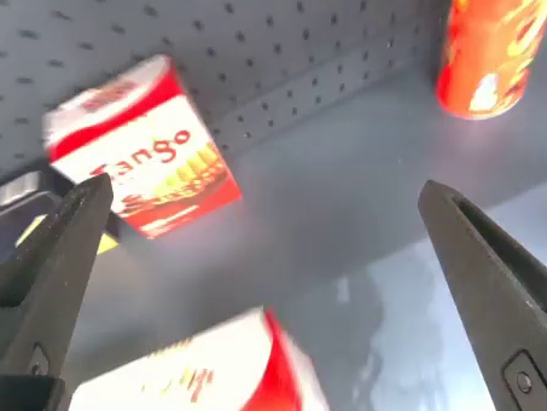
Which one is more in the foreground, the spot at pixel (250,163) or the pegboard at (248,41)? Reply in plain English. The pegboard at (248,41) is closer to the camera.
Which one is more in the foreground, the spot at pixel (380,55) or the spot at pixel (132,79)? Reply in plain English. The spot at pixel (132,79) is closer to the camera.
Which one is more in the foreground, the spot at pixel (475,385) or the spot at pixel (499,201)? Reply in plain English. The spot at pixel (475,385) is closer to the camera.
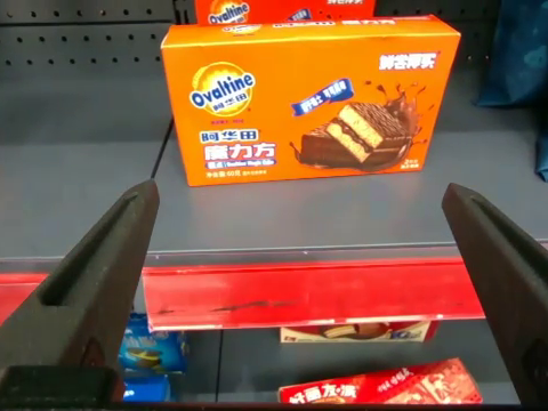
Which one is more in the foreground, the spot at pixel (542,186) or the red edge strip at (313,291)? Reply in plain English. The red edge strip at (313,291) is closer to the camera.
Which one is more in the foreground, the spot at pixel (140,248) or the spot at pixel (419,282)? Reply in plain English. The spot at pixel (140,248) is closer to the camera.
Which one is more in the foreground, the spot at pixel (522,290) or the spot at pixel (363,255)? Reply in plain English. The spot at pixel (522,290) is closer to the camera.
